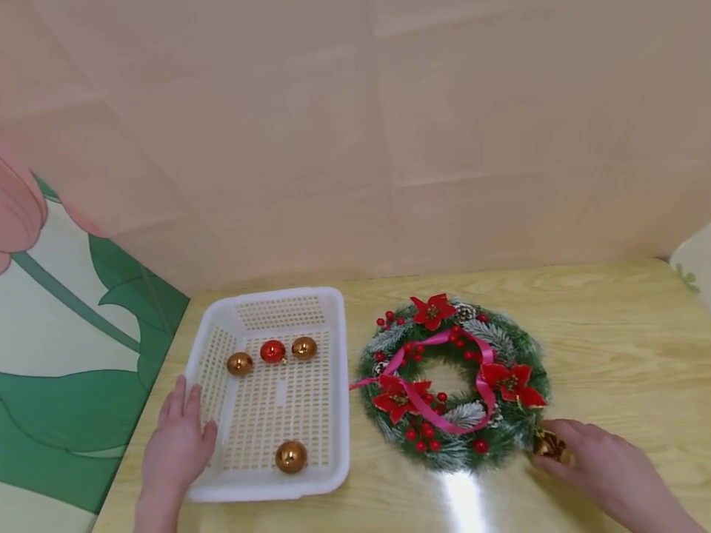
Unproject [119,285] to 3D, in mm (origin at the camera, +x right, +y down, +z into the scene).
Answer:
(-422, 38, 607)

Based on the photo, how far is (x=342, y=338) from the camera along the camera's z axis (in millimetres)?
561

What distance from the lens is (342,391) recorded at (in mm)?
510

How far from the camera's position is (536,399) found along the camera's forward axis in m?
0.494

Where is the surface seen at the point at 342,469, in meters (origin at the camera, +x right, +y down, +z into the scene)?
(-0.016, 0.281, 0.438)

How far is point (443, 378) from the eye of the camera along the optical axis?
1.962 ft

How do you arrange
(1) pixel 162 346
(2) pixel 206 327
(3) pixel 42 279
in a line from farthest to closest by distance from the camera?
(1) pixel 162 346 → (2) pixel 206 327 → (3) pixel 42 279

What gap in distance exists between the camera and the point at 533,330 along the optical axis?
64.4 centimetres

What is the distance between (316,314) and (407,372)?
0.205 m

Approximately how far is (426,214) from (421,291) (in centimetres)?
20.9

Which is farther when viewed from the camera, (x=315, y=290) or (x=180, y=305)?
(x=180, y=305)

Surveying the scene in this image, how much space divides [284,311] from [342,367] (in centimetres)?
20.1

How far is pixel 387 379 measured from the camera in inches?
20.98

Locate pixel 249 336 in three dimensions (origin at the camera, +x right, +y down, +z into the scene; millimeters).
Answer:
(-218, 160, 708)

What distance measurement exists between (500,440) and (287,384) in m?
0.347

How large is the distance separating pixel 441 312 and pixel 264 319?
0.342 m

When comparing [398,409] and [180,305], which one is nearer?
[398,409]

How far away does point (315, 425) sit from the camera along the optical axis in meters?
0.569

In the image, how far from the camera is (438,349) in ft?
2.062

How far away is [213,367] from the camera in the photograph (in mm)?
608

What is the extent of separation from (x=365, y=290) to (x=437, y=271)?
0.529 feet

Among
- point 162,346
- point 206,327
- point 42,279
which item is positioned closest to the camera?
point 42,279
